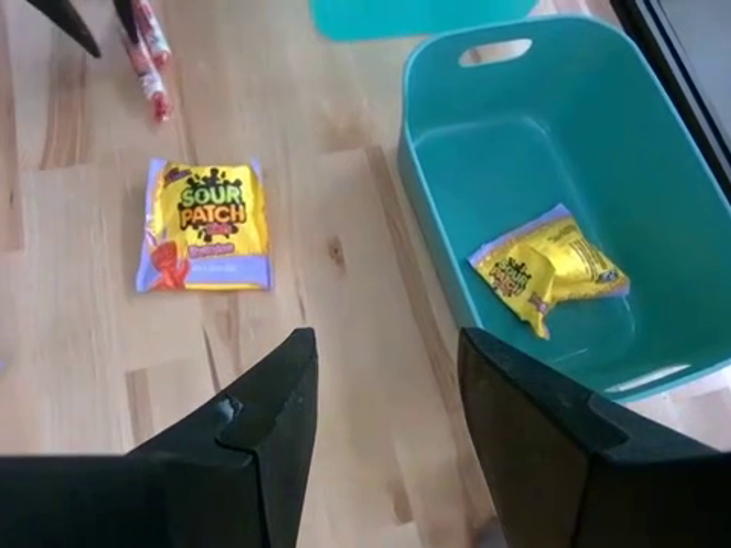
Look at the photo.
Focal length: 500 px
Want the yellow Sour Patch packet at <206, 238> closer to the image centre? Push it from which side, left or right?
Answer:
Left
If the column index for the yellow candy packet at <585, 276> were accidentally copied from the yellow Sour Patch packet at <206, 238>, would it be too small or too large, with columns numbered left to right?
Answer:
Too small
Splitting the photo down the middle, which half would be safe to throw away if the part of the teal bin at <541, 130> is needed, right or left?
Answer:
Left
